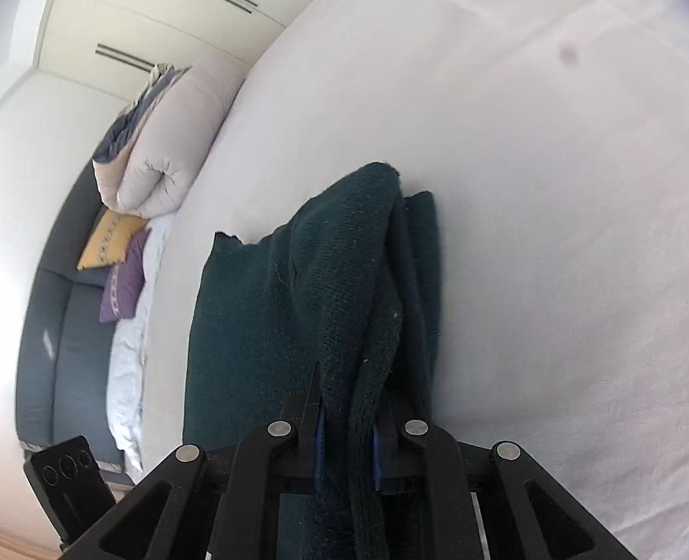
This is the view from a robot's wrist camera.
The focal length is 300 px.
pixel [504, 460] camera distance ... 6.0 cm
yellow cushion visible ... Y
the purple cushion near [125, 285] behind pixel [433, 227] (depth) ... 85.3 cm
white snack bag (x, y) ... White snack bag not visible
